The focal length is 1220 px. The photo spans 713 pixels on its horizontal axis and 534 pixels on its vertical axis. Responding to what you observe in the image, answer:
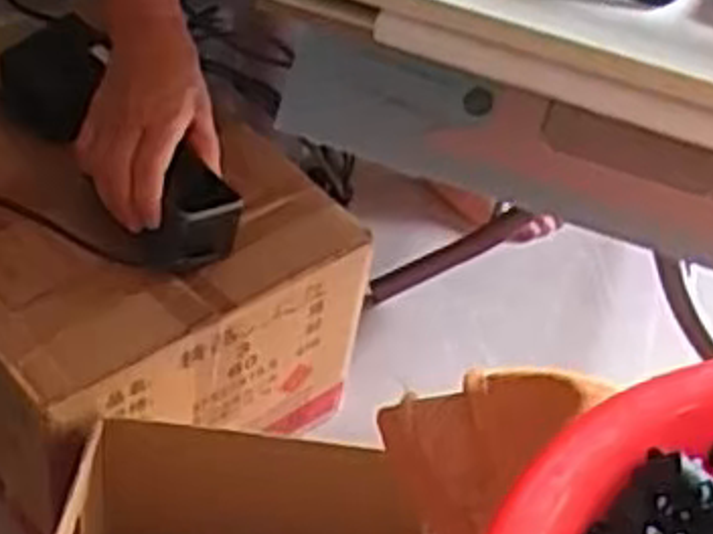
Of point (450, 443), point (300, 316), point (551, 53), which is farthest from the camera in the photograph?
point (300, 316)

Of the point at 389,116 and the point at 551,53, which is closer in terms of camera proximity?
the point at 551,53

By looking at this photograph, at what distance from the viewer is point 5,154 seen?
887 mm

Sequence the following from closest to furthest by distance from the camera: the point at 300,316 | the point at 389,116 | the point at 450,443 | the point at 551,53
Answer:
the point at 450,443, the point at 551,53, the point at 389,116, the point at 300,316

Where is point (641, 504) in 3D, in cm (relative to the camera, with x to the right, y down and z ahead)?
(8.2, 6.9, 36.3)

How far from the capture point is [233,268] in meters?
0.847

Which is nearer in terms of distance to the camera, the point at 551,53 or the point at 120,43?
the point at 551,53

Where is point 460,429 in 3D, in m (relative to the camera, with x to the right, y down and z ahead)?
(0.039, 0.061, 0.465)

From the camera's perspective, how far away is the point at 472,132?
647mm

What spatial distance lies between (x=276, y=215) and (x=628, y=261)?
0.392 metres

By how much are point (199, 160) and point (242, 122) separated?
65 mm

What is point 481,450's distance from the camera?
0.454 metres

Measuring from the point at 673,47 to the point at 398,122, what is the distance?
157 mm

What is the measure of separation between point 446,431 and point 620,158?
22.2cm

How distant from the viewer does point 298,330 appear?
886 millimetres

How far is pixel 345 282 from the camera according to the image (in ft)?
2.924

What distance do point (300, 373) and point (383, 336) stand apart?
22.9 centimetres

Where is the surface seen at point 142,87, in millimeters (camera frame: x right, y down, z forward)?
(-143, -120, 810)

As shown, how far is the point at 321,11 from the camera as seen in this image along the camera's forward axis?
0.555 meters

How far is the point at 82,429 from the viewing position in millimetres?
761

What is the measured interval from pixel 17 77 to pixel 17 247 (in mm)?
218

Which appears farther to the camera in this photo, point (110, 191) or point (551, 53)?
point (110, 191)

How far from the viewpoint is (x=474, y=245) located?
1134 mm
